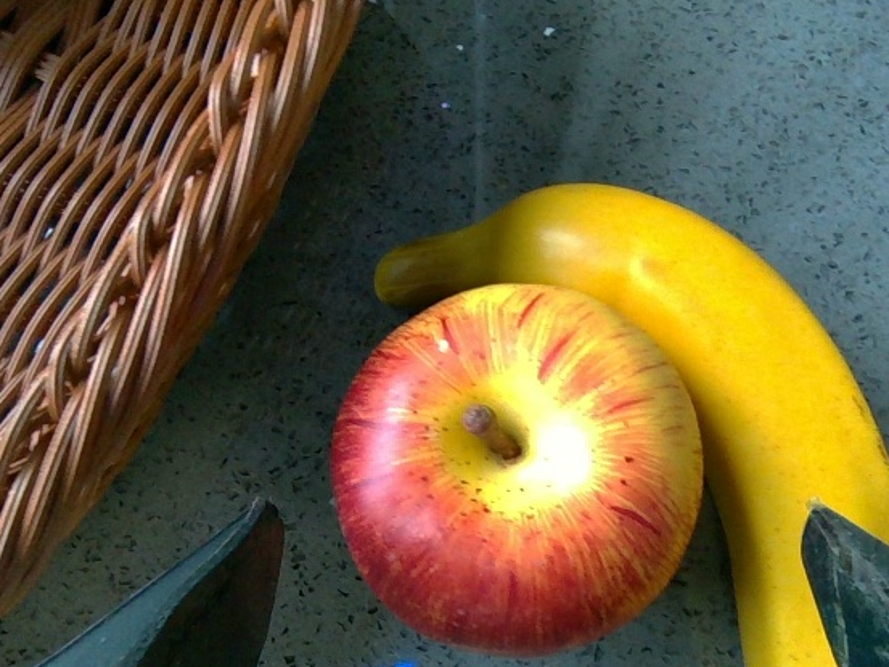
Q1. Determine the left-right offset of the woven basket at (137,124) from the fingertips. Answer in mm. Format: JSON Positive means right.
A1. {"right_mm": -101}

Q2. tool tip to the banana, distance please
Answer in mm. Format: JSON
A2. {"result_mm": 68}

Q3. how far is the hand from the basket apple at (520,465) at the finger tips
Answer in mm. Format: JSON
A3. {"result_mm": 17}

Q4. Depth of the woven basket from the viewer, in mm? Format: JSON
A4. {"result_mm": 173}

